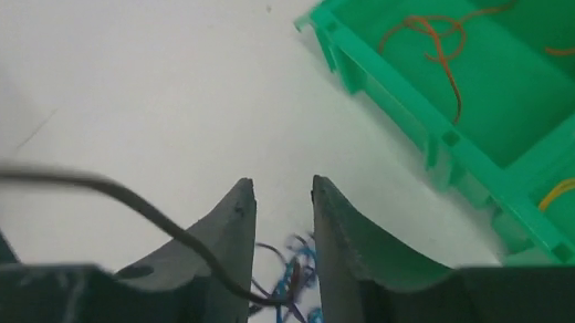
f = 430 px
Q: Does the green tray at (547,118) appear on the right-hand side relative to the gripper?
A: yep
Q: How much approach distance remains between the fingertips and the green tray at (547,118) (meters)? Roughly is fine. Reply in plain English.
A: Projected onto the approach axis, the distance from the fingertips to the green tray at (547,118) comes to 0.09 m.
